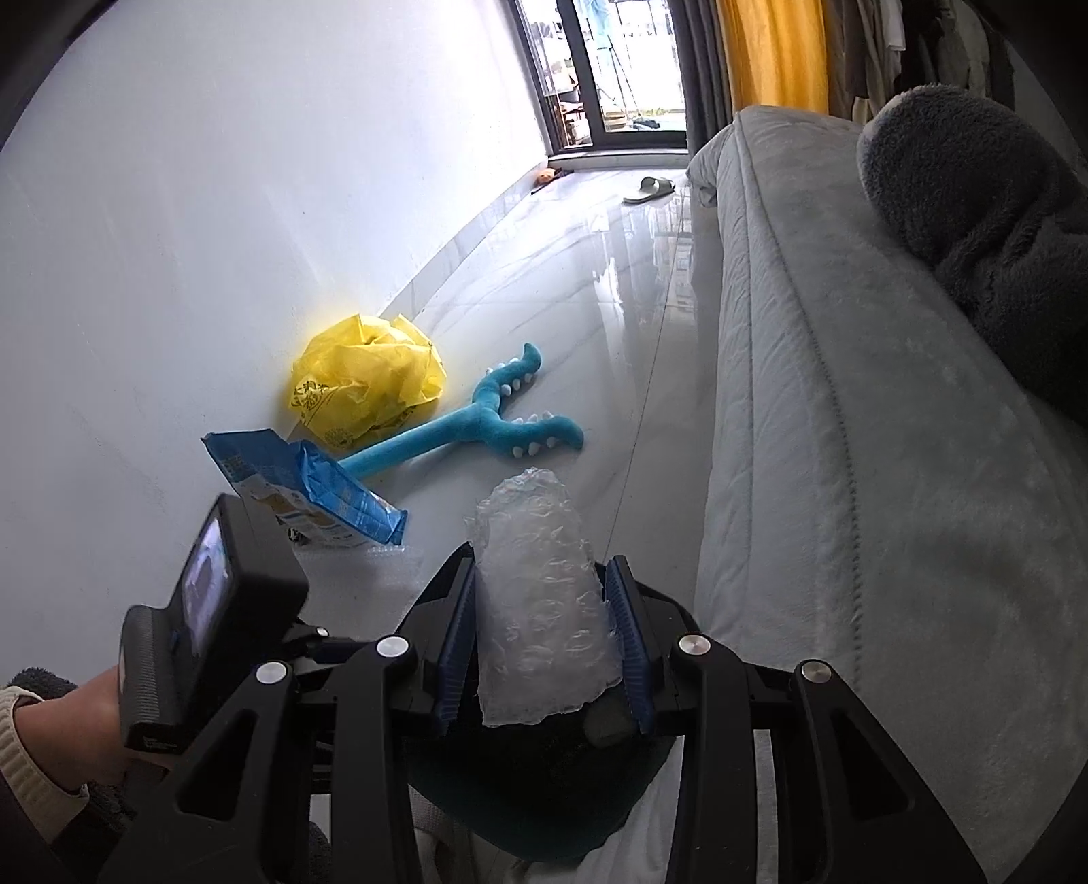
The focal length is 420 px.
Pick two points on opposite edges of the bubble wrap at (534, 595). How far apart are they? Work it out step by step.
True span ≈ 3.1 cm
Endpoints: (477, 600), (601, 591)
Span in pixels = √((601 − 477)² + (600 − 591)²) = 124 px
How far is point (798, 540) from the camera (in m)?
0.146
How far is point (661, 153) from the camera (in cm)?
147.6
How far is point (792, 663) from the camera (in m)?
0.118
